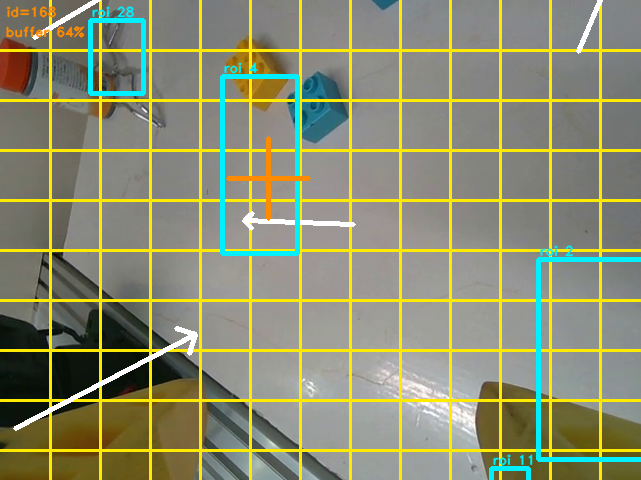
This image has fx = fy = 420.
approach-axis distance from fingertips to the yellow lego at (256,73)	26.6 centimetres
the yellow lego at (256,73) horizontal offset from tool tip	6.3 centimetres left
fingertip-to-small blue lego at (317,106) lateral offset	1.5 centimetres left
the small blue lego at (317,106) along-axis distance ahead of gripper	21.2 centimetres
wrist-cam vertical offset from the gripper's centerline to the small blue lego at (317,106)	3.7 centimetres up
